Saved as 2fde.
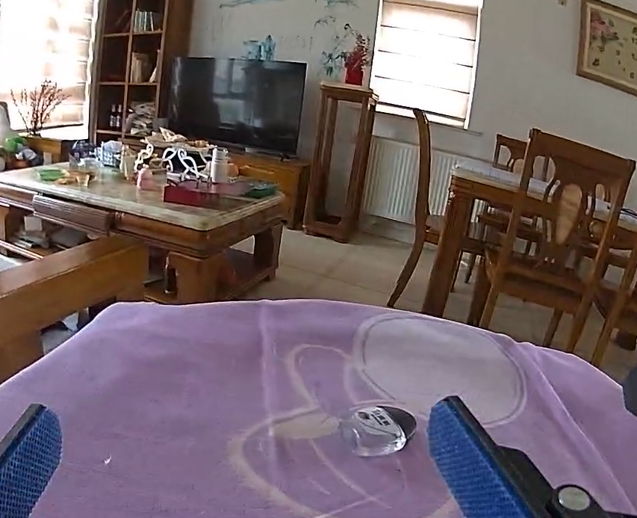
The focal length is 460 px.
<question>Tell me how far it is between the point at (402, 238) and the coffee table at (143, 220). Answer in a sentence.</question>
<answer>The point at (402, 238) and the coffee table at (143, 220) sit about 2.28 m from each other.</answer>
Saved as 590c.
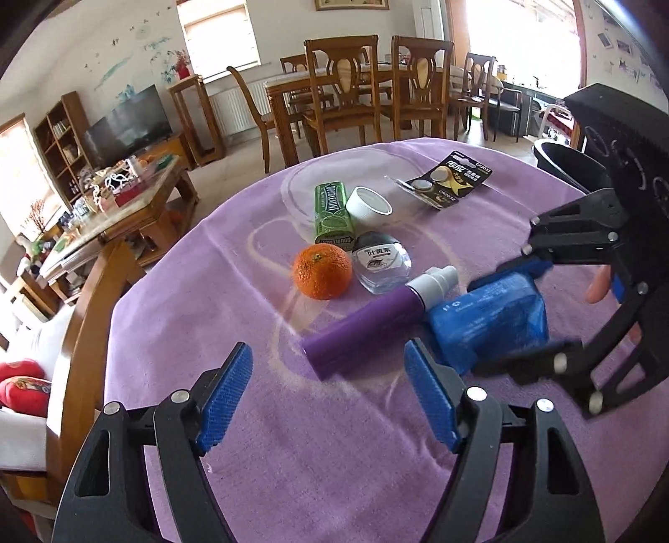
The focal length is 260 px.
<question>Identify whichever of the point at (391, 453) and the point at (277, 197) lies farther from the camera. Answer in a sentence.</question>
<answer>Comparing the point at (391, 453) with the point at (277, 197), the object at greater depth is the point at (277, 197).</answer>
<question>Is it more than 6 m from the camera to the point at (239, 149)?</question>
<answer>No</answer>
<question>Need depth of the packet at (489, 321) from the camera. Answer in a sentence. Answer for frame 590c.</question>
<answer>The estimated depth of the packet at (489, 321) from the camera is 0.11 m.</answer>
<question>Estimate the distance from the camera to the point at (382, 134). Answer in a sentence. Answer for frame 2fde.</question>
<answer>The range from the camera to the point at (382, 134) is 3.53 m.</answer>
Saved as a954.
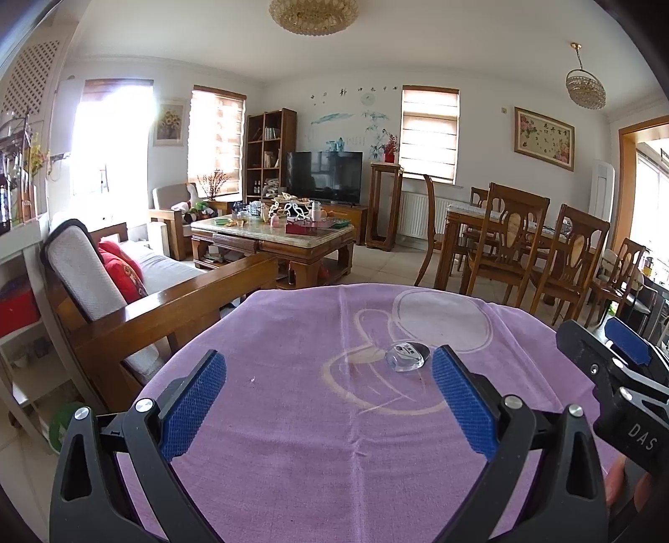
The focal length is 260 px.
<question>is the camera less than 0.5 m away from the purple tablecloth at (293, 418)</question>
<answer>Yes</answer>
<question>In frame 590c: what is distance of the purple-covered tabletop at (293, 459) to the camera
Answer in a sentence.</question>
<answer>The estimated depth of the purple-covered tabletop at (293, 459) from the camera is 0.10 m.</answer>
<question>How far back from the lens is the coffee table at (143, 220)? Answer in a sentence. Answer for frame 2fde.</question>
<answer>From the look of it, the coffee table at (143, 220) is 1.74 m from the camera.</answer>
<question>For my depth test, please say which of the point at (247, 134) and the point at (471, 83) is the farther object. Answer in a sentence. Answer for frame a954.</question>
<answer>Of the point at (247, 134) and the point at (471, 83), the more remote from the camera is the point at (247, 134).</answer>
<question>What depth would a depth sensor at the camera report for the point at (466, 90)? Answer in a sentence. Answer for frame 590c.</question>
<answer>The point at (466, 90) is at a depth of 2.00 m.</answer>
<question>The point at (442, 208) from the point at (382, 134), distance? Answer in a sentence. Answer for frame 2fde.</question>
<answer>The real-world distance between the point at (442, 208) and the point at (382, 134) is approximately 0.74 m.</answer>
